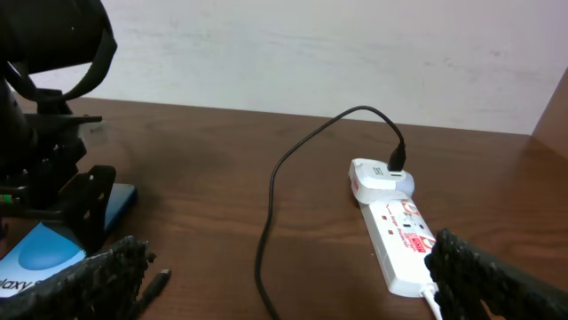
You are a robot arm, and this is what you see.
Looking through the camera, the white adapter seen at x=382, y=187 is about 34.3 centimetres away.
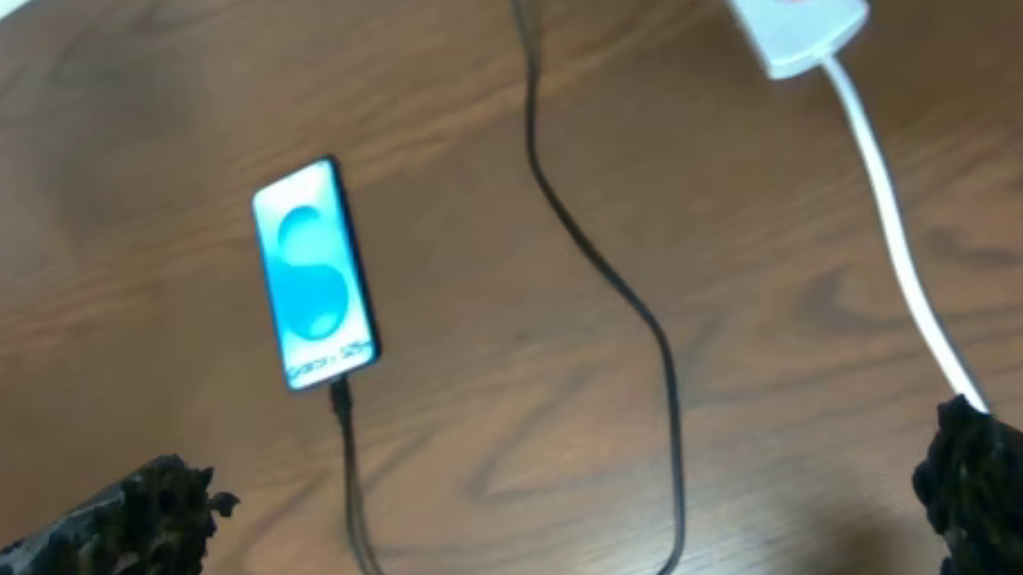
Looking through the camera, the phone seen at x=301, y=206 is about 53.4 centimetres away.
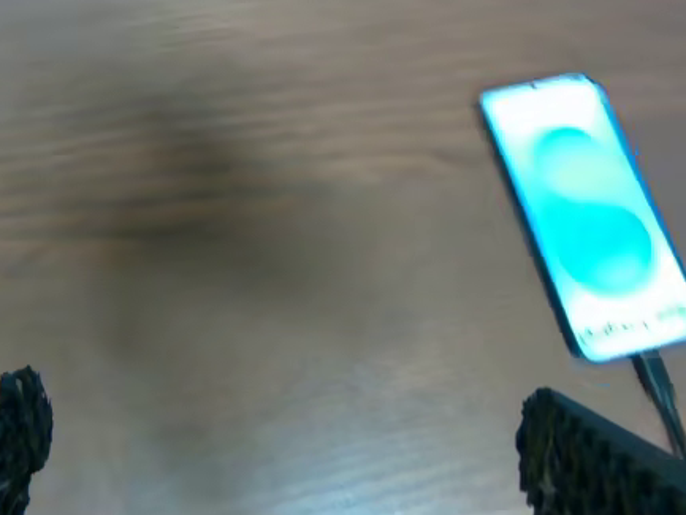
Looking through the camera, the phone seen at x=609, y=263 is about 27.6 centimetres away.
